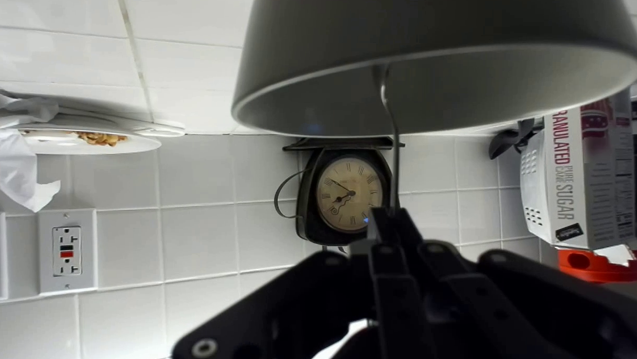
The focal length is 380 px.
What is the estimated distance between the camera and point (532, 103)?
180 mm

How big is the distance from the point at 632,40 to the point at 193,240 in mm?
577

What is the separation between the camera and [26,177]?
380mm

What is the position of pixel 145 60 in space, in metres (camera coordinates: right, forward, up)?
(-0.124, 0.277, 0.085)

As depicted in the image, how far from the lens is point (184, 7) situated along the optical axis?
0.661ft

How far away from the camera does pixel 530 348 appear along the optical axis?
7.6 cm

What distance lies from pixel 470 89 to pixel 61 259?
1.839 feet

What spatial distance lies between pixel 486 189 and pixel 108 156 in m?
0.689

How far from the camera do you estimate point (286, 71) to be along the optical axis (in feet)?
0.336

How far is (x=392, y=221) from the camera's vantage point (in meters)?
0.150

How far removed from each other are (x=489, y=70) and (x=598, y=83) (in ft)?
0.178

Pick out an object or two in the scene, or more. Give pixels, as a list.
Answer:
- spoon (396, 155)

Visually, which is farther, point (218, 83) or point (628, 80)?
point (218, 83)

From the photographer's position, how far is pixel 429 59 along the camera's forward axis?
0.206 m

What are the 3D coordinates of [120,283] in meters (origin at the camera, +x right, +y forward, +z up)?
(-0.285, 0.553, -0.149)

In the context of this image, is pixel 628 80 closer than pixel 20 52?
Yes

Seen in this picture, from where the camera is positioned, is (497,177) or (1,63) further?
(497,177)

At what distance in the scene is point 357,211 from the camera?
2.098ft
